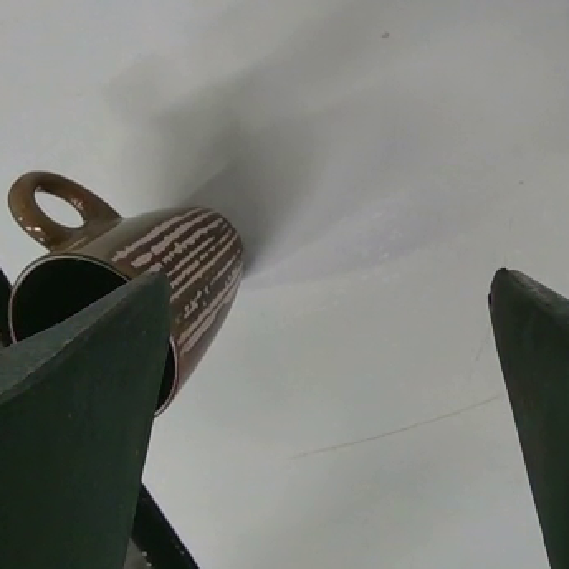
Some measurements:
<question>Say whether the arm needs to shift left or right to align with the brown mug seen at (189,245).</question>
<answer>left</answer>
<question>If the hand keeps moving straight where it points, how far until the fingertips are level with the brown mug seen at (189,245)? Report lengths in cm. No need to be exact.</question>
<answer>6</answer>
